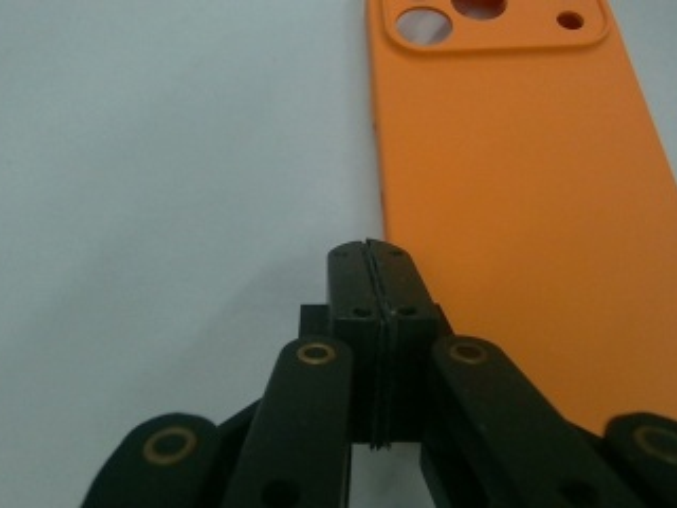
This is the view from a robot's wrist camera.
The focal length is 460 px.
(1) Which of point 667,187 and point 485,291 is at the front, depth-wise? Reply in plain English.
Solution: Point 485,291 is closer.
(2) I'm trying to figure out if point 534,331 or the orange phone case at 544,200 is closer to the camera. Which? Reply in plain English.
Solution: I'd say point 534,331.
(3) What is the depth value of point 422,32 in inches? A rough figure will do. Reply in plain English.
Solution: 6 in or so.
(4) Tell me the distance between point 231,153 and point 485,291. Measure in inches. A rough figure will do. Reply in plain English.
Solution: It's about 3 in.
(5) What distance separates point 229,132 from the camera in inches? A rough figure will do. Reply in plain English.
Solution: The camera is 6 in from point 229,132.
